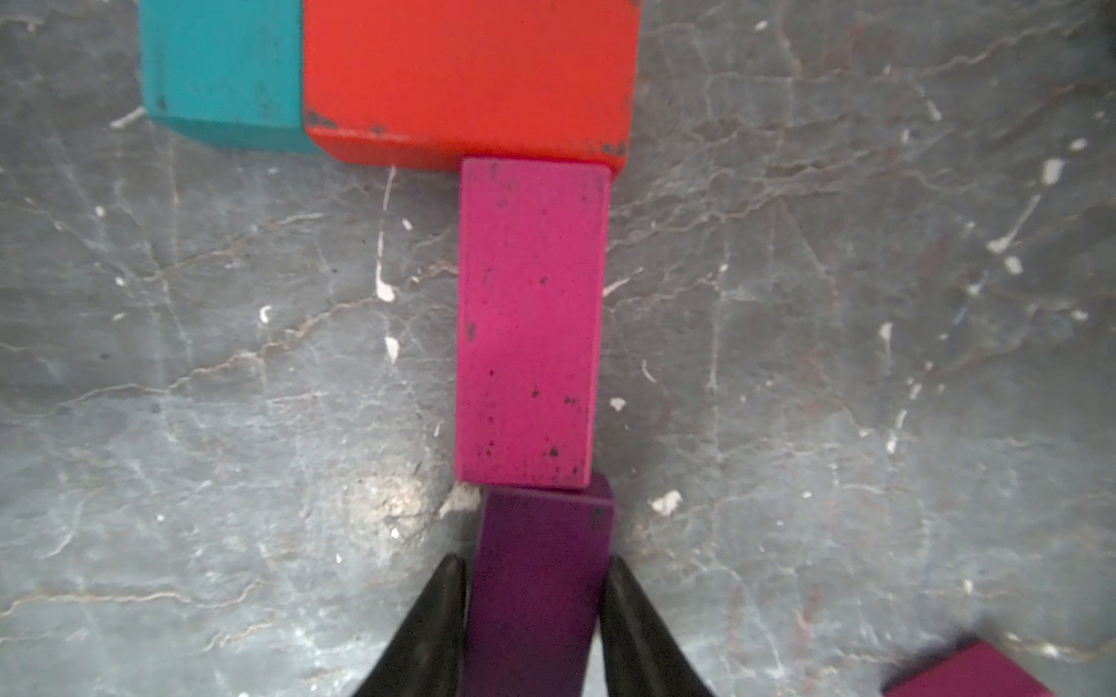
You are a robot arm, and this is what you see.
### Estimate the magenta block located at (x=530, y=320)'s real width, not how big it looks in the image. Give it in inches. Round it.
That'd be about 1 in.

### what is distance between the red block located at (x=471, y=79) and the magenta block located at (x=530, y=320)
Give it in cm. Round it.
My estimate is 4 cm.

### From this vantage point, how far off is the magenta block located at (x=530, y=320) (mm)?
It's roughly 76 mm from the lens.

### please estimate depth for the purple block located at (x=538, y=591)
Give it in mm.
It's roughly 82 mm from the lens.

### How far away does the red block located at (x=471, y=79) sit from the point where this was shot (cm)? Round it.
Roughly 7 cm.

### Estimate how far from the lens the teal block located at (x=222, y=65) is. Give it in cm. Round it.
I'd estimate 7 cm.

